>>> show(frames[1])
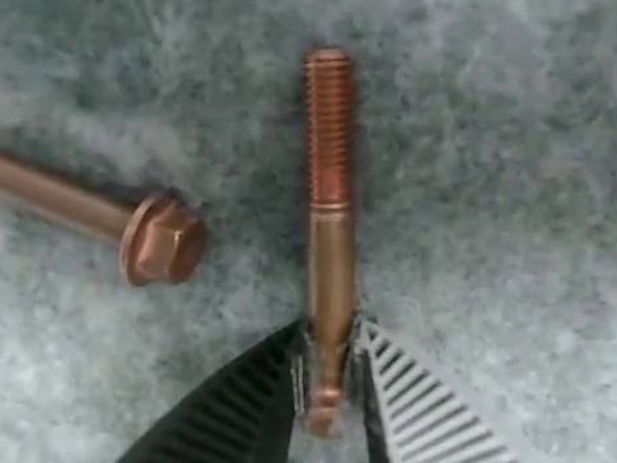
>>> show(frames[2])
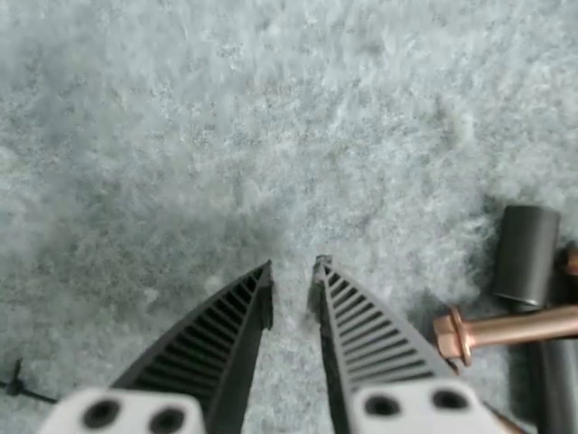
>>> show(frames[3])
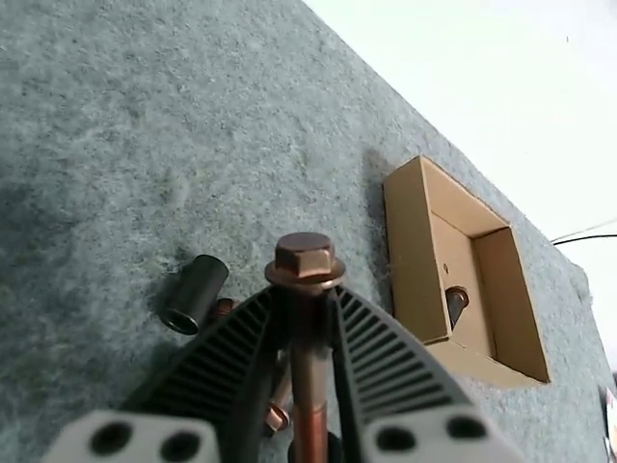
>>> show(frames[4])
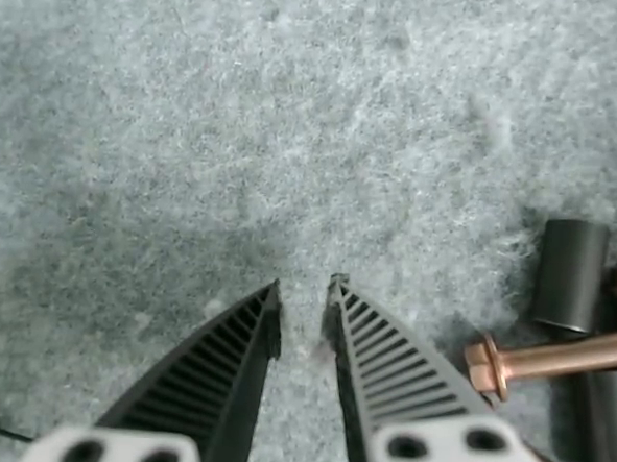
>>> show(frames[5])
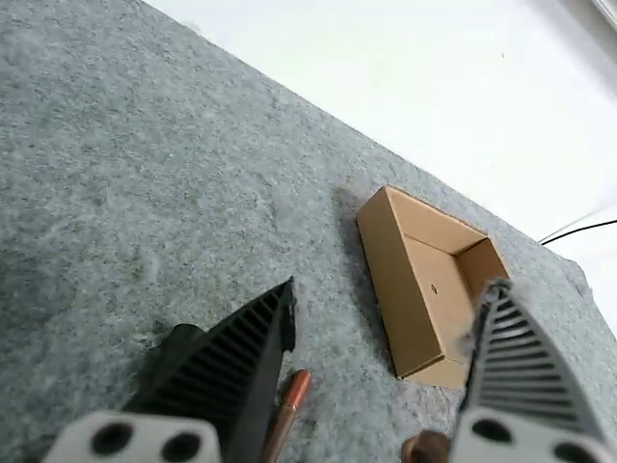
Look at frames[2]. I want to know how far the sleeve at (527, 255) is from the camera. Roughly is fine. Estimated at 14 cm.
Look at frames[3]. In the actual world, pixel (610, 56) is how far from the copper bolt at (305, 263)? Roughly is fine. That's roughly 48 cm.
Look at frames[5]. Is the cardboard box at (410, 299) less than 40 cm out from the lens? Yes
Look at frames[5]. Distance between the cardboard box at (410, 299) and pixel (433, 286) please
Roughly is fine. The distance is about 10 cm.
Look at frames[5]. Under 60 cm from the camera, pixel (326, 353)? Yes
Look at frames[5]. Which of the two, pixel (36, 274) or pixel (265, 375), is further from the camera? That would be pixel (36, 274).
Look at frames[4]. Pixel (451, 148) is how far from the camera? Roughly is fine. Looks like 16 cm.
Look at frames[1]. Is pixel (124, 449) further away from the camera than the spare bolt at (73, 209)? Yes
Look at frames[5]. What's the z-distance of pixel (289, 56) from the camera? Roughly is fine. 42 cm.
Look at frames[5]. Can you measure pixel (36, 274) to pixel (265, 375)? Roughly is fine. About 13 cm apart.
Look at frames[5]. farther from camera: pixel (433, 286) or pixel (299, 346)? The farther one is pixel (433, 286).
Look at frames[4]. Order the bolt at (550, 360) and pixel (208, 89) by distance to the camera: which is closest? The bolt at (550, 360) is nearer.
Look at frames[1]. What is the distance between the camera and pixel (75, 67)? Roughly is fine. Close to 12 cm.
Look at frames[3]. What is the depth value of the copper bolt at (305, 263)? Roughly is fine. It's about 11 cm away.
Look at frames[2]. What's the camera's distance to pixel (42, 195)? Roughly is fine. Pixel (42, 195) sits about 16 cm away.
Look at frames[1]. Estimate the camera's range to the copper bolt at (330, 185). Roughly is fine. The camera is 11 cm from the copper bolt at (330, 185).
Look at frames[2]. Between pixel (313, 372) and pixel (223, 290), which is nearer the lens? Pixel (223, 290) is in front.
